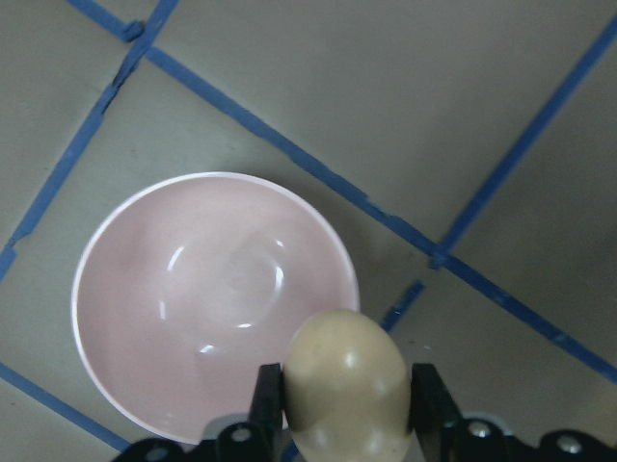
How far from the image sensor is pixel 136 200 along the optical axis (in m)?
0.241

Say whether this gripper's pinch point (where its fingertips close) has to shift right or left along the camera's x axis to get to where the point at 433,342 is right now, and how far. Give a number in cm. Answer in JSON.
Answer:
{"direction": "right", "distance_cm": 7.6}

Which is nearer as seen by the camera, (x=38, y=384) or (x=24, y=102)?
(x=24, y=102)

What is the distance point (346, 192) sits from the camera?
30.7 centimetres

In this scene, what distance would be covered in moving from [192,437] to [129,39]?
0.829 ft

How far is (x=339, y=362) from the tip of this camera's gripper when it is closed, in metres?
0.017

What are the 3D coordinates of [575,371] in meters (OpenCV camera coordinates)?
(0.193, 0.101, 0.325)

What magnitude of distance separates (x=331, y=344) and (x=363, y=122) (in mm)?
188

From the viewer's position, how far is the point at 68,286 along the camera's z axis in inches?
12.38

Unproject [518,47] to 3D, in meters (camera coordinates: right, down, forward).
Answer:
(0.138, -0.124, 0.297)

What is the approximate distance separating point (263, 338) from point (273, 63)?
0.606 feet

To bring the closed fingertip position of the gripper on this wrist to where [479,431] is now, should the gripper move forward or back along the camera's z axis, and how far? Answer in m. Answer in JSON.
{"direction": "back", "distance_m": 0.050}

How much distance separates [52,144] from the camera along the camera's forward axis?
30.3 centimetres

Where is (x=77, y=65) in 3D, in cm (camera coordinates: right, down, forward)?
(-15.5, -11.1, 29.6)

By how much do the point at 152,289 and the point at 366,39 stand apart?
21.9 centimetres

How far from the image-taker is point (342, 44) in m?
0.296

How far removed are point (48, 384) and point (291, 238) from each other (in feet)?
0.693

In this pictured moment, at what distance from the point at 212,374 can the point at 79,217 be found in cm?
14.2

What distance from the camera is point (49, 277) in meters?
0.313

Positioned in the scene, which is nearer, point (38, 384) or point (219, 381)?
point (219, 381)

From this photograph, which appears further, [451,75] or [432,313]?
[432,313]

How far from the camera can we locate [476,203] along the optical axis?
12.20 inches

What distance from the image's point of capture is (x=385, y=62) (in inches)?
11.73

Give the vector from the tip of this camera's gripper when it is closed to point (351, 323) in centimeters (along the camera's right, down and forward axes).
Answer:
(0.2, -2.5, 0.1)

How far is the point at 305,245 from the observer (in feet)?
0.911
